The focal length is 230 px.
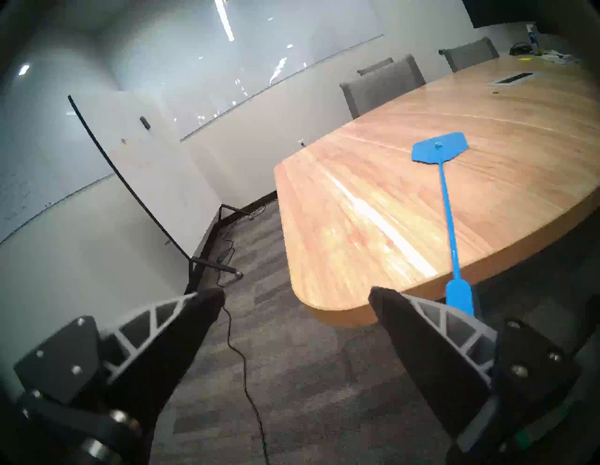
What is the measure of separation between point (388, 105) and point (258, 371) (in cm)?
140.8

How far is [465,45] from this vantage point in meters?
1.035

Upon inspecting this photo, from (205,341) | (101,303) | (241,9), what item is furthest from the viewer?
(241,9)

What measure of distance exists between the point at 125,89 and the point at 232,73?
128.5 centimetres

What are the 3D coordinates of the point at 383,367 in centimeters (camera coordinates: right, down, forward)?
(33.2, 53.5, 83.4)

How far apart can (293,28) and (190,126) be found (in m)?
1.593

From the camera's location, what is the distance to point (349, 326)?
0.829ft

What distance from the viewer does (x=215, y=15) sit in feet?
6.602

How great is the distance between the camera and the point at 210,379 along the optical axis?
1.160m

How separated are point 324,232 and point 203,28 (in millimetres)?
2958

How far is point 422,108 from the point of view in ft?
2.286

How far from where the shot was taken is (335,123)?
2690 millimetres

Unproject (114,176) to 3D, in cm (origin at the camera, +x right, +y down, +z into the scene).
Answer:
(-148.5, -43.8, 164.9)

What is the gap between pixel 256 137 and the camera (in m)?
2.666

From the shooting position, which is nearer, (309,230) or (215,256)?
(309,230)

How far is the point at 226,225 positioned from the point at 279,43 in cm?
229.4

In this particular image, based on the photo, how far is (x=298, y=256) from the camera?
354mm

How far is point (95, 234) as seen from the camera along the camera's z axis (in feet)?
4.229

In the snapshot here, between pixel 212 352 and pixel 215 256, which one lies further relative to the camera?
pixel 215 256

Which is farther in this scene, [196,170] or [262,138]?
[262,138]

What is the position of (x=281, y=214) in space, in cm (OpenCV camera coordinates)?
(-3.7, -3.7, 52.5)

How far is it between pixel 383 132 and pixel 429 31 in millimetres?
2701

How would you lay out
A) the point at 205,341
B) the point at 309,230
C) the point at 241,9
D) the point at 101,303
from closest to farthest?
1. the point at 309,230
2. the point at 101,303
3. the point at 205,341
4. the point at 241,9
